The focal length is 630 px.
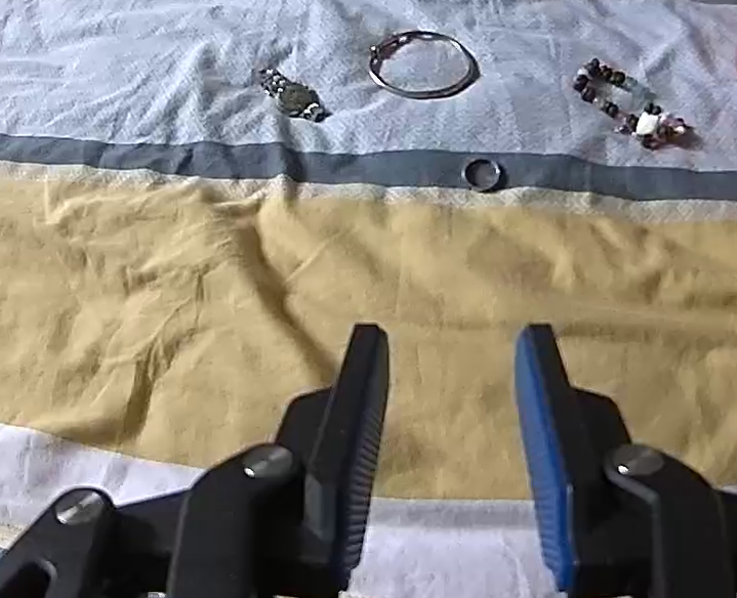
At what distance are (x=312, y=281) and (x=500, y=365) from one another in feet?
0.339

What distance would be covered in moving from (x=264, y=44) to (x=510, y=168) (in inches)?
7.87

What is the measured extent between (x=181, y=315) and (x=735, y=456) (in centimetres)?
27.7

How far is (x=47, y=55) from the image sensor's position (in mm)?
440

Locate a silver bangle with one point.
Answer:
(423, 65)

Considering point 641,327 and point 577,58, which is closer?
point 641,327

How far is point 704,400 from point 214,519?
0.857 feet

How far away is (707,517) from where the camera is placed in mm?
68

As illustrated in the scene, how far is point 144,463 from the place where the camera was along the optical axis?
28.2 centimetres

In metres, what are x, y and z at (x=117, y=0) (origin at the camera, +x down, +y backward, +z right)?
(-0.243, -0.469, -0.226)

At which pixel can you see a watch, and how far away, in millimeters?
[290, 93], 392 millimeters

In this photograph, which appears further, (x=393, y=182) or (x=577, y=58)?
(x=577, y=58)

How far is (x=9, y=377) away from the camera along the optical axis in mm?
306

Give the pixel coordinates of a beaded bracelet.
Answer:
(631, 105)

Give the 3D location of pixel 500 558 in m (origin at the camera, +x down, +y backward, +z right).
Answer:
(0.110, -0.242, 0.050)

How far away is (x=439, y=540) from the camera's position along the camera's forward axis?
0.250 m

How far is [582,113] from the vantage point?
0.365 metres

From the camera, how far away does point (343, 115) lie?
14.97 inches

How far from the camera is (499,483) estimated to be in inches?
10.26

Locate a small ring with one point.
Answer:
[485, 172]

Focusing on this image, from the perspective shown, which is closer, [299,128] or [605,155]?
[605,155]
